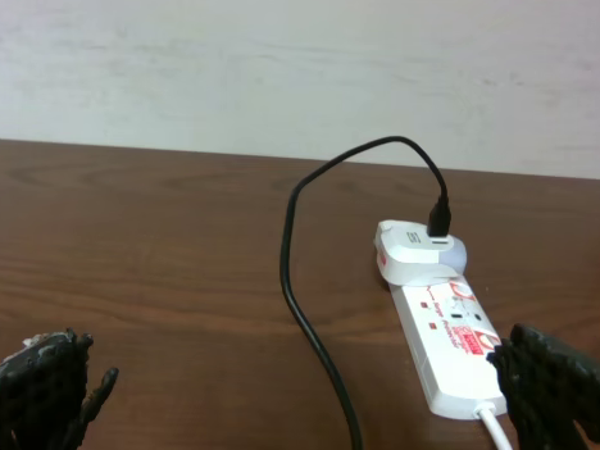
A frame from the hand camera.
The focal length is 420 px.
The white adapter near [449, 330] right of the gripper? Yes
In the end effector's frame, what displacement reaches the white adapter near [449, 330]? Right by 11.9 cm, down by 13.0 cm and forward by 17.1 cm
